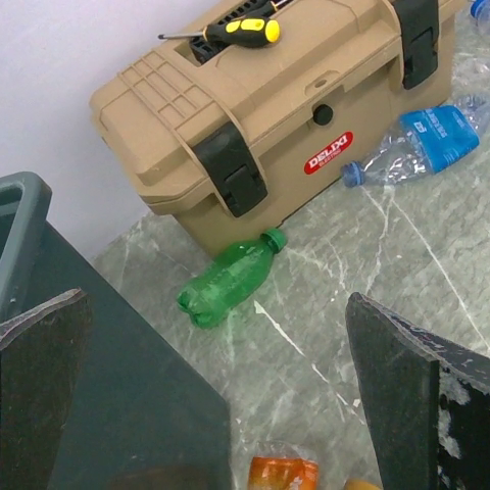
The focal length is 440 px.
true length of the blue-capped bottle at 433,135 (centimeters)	18.4
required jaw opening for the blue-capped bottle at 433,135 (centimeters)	8.4
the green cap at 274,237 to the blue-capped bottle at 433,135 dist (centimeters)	23.9
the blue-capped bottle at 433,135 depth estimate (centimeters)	55.5
